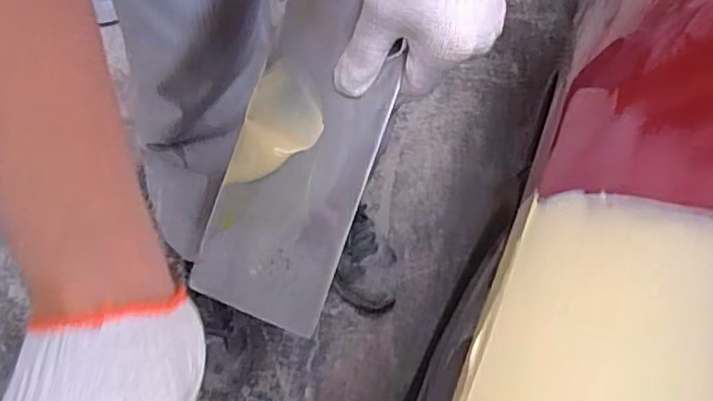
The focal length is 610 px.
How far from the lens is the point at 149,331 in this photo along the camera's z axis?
22.1 cm

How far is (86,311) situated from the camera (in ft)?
0.689

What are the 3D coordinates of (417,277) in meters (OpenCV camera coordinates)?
(0.101, 0.129, 1.068)

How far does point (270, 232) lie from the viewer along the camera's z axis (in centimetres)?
43.0

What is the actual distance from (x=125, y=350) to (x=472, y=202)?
39.59 inches

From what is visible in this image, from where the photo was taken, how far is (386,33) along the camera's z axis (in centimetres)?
38.3

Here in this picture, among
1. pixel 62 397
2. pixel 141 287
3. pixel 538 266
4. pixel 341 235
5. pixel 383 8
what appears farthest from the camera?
pixel 341 235

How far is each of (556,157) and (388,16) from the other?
138 millimetres

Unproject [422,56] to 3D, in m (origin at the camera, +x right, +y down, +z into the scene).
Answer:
(0.041, -0.092, 0.385)

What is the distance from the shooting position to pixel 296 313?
42.4 centimetres

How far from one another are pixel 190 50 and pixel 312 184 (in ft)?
0.765

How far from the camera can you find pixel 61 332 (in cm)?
20.7

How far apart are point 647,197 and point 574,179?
0.117ft

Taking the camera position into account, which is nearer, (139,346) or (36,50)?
(139,346)

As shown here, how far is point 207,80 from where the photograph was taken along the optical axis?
60.2 cm

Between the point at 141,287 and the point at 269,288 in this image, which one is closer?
the point at 141,287

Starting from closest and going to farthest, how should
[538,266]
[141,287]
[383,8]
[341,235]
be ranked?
[141,287] → [538,266] → [383,8] → [341,235]

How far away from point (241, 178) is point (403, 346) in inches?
25.18

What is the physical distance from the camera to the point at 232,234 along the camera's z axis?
43.4cm

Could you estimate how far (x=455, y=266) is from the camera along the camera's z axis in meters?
1.092

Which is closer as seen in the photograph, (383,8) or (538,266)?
(538,266)

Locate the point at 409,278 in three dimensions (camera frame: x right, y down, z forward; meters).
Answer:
(0.088, 0.130, 1.065)

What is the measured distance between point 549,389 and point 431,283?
0.840 m
